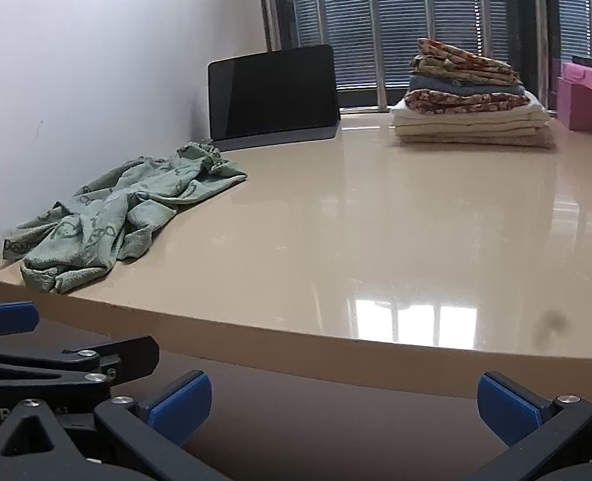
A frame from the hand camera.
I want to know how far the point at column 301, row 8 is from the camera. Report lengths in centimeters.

around 100.2 centimeters

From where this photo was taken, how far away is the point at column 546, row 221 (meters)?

around 0.361 meters

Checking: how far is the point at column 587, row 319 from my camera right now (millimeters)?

around 229 millimeters

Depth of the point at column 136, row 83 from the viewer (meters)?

around 0.772 meters

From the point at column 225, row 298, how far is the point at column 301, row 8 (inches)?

around 37.2 inches

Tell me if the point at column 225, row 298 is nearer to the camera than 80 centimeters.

yep

